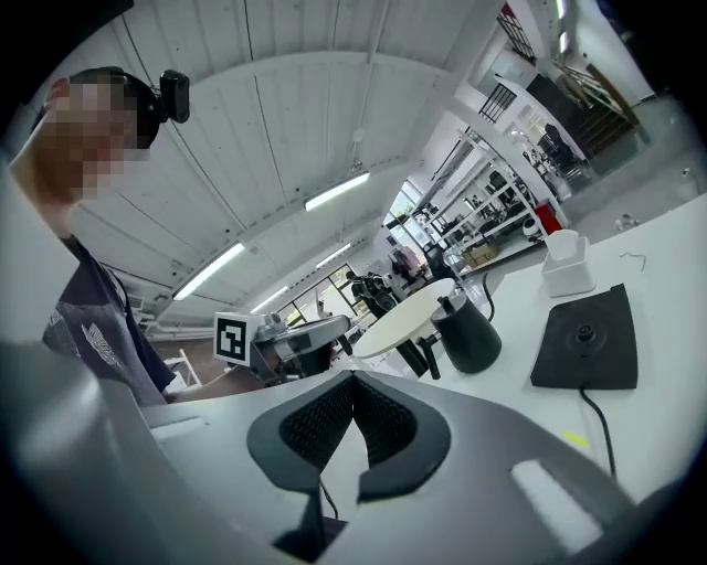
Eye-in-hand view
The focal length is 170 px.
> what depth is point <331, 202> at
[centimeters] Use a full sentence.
In camera coordinates, point <331, 202> has a depth of 295.6cm.
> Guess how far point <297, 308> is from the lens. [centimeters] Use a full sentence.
Measured from the camera, point <297, 308> is 463.9cm away.
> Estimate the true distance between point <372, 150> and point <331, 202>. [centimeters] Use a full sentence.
distance from point <372, 150> to point <331, 202> is roughly 117.2cm
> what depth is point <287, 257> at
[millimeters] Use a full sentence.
Seen from the camera, point <287, 257> lies at a depth of 3694mm.
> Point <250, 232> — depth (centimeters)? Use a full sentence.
The estimated depth of point <250, 232> from the camera is 217.0cm.
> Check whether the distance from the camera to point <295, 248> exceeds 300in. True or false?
false
